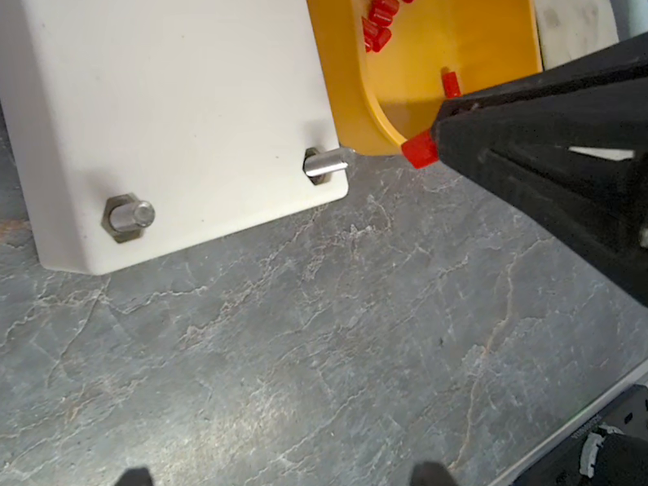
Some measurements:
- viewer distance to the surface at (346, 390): 36.0 centimeters
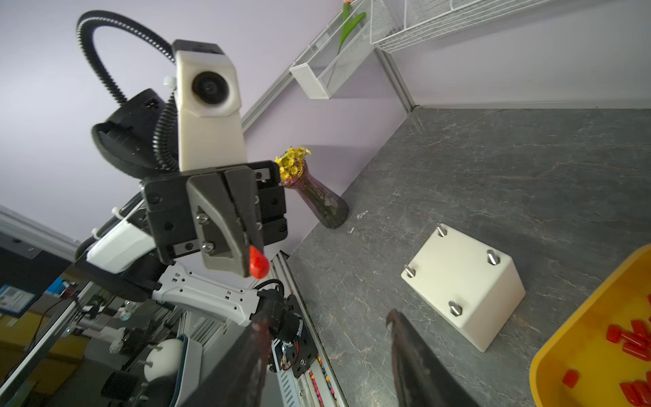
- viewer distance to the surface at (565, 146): 43.2 centimeters
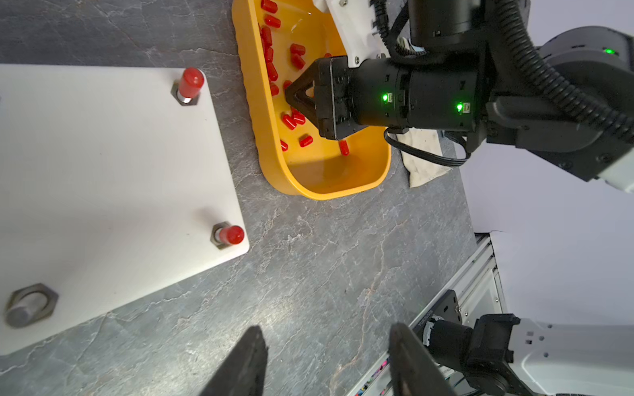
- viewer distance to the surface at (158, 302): 23.2 centimeters
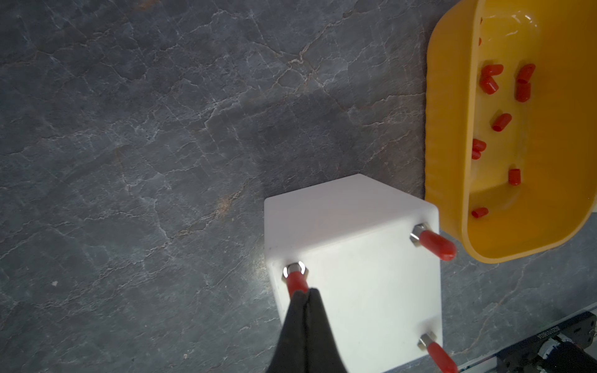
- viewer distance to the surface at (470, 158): 17.7 centimeters
